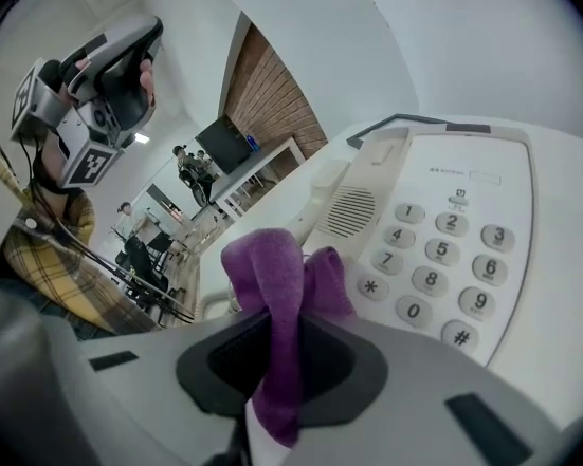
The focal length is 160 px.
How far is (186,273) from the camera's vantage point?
2708mm

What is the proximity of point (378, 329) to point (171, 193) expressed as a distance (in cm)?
625.1

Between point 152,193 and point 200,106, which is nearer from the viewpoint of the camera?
point 200,106

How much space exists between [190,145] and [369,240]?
5.87 meters

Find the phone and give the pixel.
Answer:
(439, 252)

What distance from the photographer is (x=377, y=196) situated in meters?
0.12

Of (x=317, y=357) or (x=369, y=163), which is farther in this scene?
(x=369, y=163)

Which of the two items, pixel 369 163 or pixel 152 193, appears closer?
pixel 369 163

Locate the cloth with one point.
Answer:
(283,290)

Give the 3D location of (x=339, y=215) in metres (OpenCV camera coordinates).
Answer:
(0.042, -0.016, 0.139)

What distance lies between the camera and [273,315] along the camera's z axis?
0.10m

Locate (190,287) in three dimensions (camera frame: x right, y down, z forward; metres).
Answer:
(-1.629, 0.914, 2.272)

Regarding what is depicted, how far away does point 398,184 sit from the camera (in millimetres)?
111

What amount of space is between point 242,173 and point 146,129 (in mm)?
4664

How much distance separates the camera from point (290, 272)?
0.10 meters

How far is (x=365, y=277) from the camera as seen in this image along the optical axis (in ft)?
0.33

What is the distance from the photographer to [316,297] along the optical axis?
10.6 centimetres

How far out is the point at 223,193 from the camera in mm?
1084

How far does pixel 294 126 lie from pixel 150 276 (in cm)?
251.1
